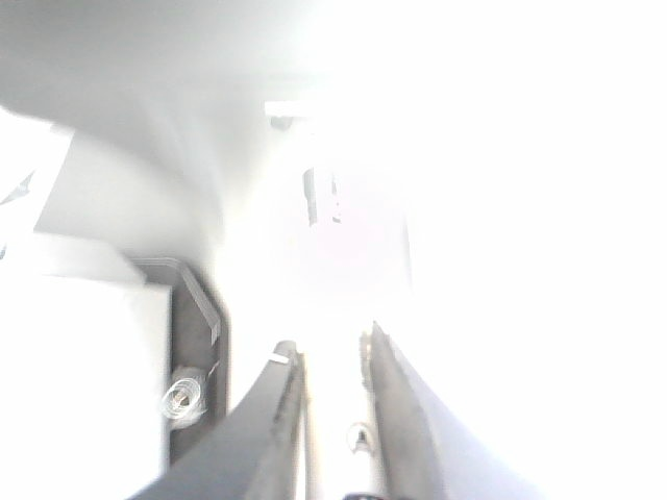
<question>Which object lies further away from the lens, point (x=30, y=442) or point (x=81, y=67)?</question>
<answer>Point (x=81, y=67).</answer>
<question>I'm trying to tell which is farther from the camera, point (x=96, y=465) or point (x=304, y=303).</question>
<answer>Point (x=96, y=465).</answer>
<question>Find the depth of point (x=293, y=83).</question>
<answer>1.203 metres.</answer>
<question>is point (x=298, y=307) closer than 0.059 metres to the camera</question>
<answer>No.</answer>
<question>I want to know how far point (x=206, y=427) is from the camera.</question>
<answer>0.912 metres.</answer>
<question>Can you measure point (x=293, y=83) to point (x=206, y=427)?</question>
<answer>0.765 metres.</answer>
<question>Find the distance between point (x=96, y=465) and point (x=298, y=307).</question>
<answer>0.686 metres.</answer>
